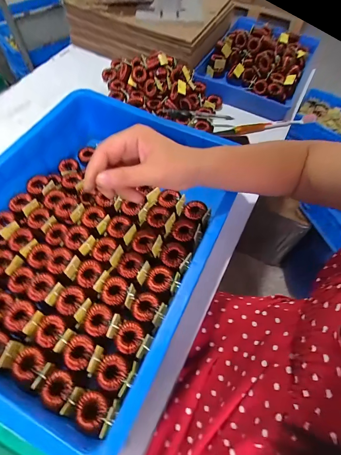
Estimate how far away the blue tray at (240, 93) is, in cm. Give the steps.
Endpoints: (200, 61), (299, 97)
Real span ≈ 24.8 cm
Span in pixels = √((299 − 200)² + (97 − 61)²) = 105 px
Focal length ≈ 270 px
Distance = focal length × real span / span in pixels = 270 × 24.8 / 105 = 63.8 cm
